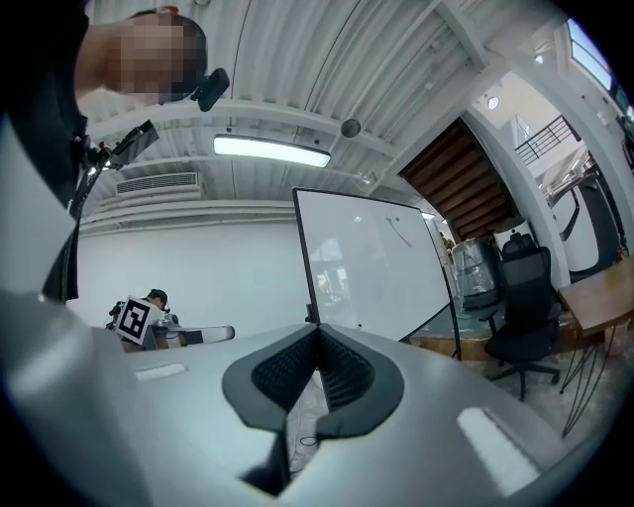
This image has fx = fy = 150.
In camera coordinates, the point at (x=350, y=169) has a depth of 2183 millimetres.
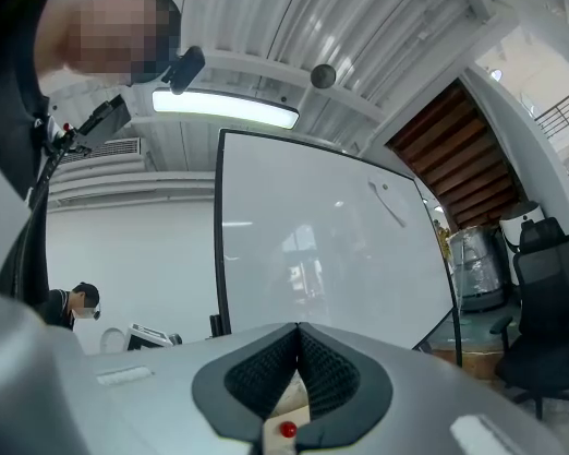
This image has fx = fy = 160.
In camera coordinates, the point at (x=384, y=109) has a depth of 1482 millimetres.
